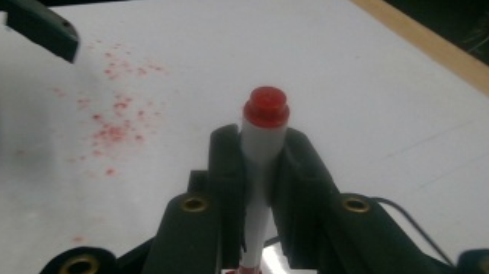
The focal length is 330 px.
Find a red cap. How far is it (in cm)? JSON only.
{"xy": [265, 108], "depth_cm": 8.3}
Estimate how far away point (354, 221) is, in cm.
6.8
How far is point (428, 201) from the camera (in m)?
0.217
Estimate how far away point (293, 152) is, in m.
0.089
